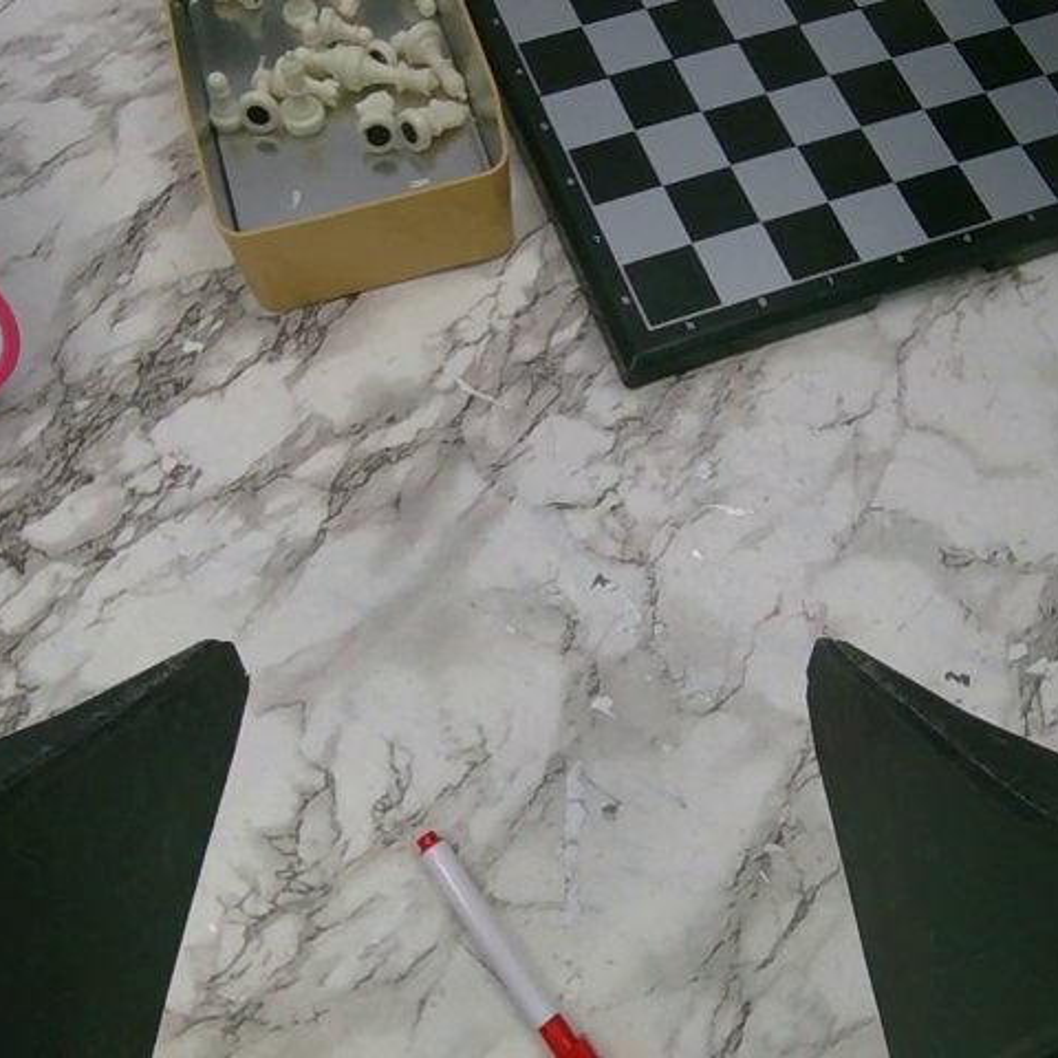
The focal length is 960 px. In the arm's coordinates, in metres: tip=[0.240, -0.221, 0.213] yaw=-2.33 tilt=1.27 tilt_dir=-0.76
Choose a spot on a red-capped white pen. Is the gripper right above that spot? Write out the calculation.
Red-capped white pen: at (499, 953)
Going straight down, the gripper lands at: (535, 816)
Error right in the image ≈ -0.010 m
Error up in the image ≈ -0.044 m
Image right, in the arm's axes = (cos(yaw), sin(yaw)) = (cos(-2.33), sin(-2.33)) = (-0.688, -0.725)
Image up, in the arm's axes = (-sin(yaw), cos(yaw)) = (0.725, -0.688)
Move = error right * image right + error up * image up = -0.010 * (-0.688, -0.725) + (-0.044) * (0.725, -0.688) = (-0.025, 0.038) m
New position = tip + move = (0.240, -0.221) + (-0.025, 0.038) = (0.215, -0.183) m
Distance to move = sqrt((-0.025)^2 + 0.038^2) = 0.045 m
Lined up (within 0.02 m)? 0.045 >= 0.02, so no
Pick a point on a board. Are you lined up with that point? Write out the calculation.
Board: at (796, 153)
Going straight down, the gripper lands at: (535, 816)
Error right in the image ≈ 0.110 m
Error up in the image ≈ 0.274 m
Image right, in the arm's axes = (cos(yaw), sin(yaw)) = (cos(-2.33), sin(-2.33)) = (-0.688, -0.725)
Image up, in the arm's axes = (-sin(yaw), cos(yaw)) = (0.725, -0.688)
Move = error right * image right + error up * image up = 0.110 * (-0.688, -0.725) + 0.274 * (0.725, -0.688) = (0.123, -0.268) m
New position = tip + move = (0.240, -0.221) + (0.123, -0.268) = (0.363, -0.489) m
Distance to move = sqrt(0.123^2 + (-0.268)^2) = 0.295 m
Lined up (within 0.02 m)? 0.295 >= 0.02, so no
